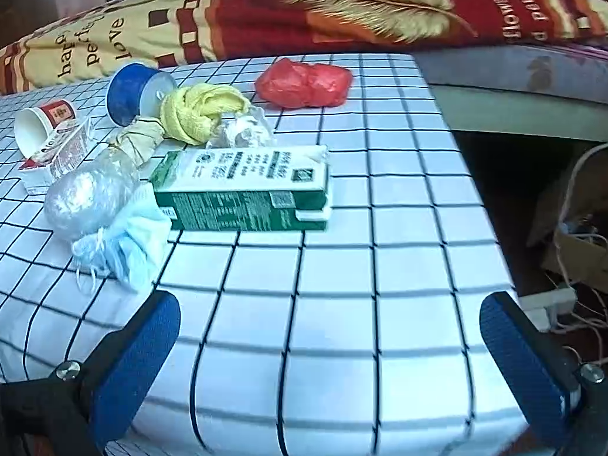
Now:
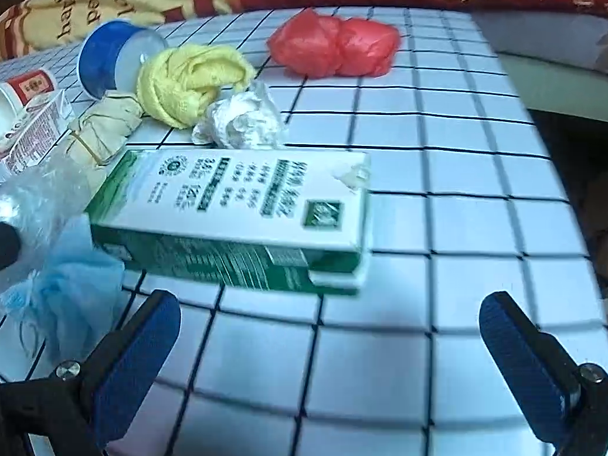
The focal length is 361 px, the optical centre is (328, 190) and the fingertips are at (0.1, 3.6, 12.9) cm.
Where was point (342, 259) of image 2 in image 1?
[316, 199]
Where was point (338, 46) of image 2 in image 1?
[307, 85]
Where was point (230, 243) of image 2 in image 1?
[249, 193]
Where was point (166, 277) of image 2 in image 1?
[200, 232]
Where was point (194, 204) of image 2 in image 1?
[224, 175]
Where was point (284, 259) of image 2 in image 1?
[280, 203]
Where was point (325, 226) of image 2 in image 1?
[305, 180]
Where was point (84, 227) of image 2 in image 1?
[149, 192]
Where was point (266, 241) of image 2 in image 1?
[270, 189]
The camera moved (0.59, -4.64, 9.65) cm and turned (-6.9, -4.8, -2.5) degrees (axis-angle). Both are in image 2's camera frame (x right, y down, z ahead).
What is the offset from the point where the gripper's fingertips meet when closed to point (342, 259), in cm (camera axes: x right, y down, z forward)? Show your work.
In image 1: (316, 199)
Lens distortion: small
Without the rotation = (316, 199) rotated by (6.9, 4.8, 2.5) degrees = (347, 156)
Parallax in y = 156 - 259 = -103 px
Pixels from centre = 156 - 190 = -34 px
Depth = (focal length × move down - pixels from centre × move ahead) / parallax = (361 × (-4.64) - (-34) × 9.65) / (-103) = (-1675.04 - (-328.1)) / (-103) = -1346.94 / (-103) = 13.1 cm
Right of the camera = (x - centre x) × depth / focal length = (342 - 328) × 13.1 / 361 = 0.5 cm
Down from the camera = (y - centre y) × depth / focal length = (259 - 190) × 13.1 / 361 = 2.5 cm
From the fingertips = (right, down, depth) - fingertips = (0.5, 2.5, 13.1) - (0.1, 3.6, 12.9) = (0.4, -1.1, 0.2) cm
Would closing now pinch that exact spot? maybe
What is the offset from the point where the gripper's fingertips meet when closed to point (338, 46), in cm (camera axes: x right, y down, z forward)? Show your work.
In image 1: (307, 85)
Lens distortion: too large to triangulate
Depth ≈ 25.9 cm
Right of the camera ≈ 0.8 cm
Down from the camera ≈ -11.0 cm
From the fingertips = (right, down, depth) - fingertips = (0.8, -11.0, 25.9) - (0.1, 3.6, 12.9) = (0.7, -14.6, 13.0) cm
Would closing now pinch that exact spot? no
